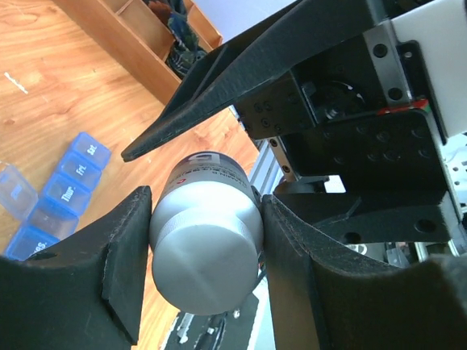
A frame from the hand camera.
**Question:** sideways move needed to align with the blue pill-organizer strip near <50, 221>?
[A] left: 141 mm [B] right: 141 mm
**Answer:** [A] left: 141 mm

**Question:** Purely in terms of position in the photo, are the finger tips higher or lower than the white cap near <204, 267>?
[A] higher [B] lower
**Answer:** [A] higher

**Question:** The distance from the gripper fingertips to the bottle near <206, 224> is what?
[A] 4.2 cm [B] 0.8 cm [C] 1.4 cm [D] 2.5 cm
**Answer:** [A] 4.2 cm

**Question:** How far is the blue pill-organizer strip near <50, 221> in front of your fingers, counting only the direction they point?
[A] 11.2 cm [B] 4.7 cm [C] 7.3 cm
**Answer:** [B] 4.7 cm

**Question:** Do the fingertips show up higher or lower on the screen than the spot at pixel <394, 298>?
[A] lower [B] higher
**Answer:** [B] higher

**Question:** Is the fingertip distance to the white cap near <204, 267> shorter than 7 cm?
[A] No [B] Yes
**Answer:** [B] Yes

